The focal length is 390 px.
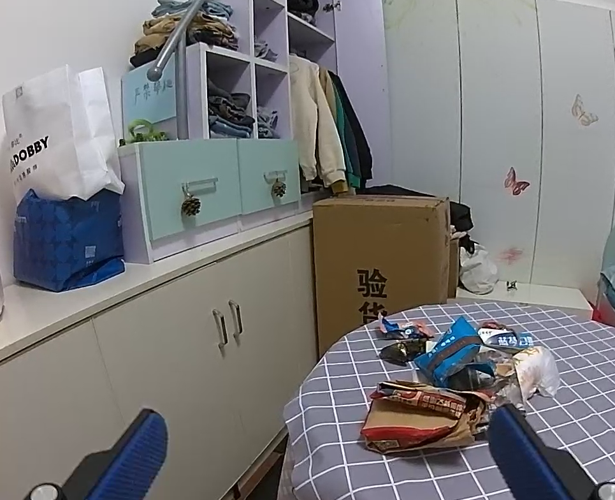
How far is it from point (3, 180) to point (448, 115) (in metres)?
1.79

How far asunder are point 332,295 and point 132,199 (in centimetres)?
79.1

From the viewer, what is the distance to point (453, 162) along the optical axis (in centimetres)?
177.0

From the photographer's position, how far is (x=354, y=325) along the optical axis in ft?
4.55

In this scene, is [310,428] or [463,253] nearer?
[310,428]

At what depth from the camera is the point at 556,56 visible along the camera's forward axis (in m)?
1.42

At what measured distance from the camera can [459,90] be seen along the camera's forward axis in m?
1.68

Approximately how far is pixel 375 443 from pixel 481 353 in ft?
0.56

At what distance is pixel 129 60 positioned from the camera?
44.27 inches

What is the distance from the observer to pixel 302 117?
1.45 meters

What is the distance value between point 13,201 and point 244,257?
682mm

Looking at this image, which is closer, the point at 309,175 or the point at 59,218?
the point at 59,218

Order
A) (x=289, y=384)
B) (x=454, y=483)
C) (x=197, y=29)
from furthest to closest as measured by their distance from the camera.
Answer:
(x=289, y=384) → (x=197, y=29) → (x=454, y=483)

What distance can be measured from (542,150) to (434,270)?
0.94 meters

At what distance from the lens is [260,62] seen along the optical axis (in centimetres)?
125.0

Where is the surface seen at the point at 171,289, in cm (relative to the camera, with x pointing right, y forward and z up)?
(-29.9, 82.0, -8.0)

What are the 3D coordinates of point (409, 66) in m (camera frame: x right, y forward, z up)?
(0.486, 1.747, 0.920)

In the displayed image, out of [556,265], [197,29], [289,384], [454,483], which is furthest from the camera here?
[556,265]

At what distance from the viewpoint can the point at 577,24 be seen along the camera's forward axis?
1.33 m

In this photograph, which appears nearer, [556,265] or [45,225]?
[45,225]

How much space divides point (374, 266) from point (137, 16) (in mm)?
1231

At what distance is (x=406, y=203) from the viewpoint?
1266mm

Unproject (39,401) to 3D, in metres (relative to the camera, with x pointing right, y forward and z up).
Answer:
(-0.458, 0.510, -0.236)
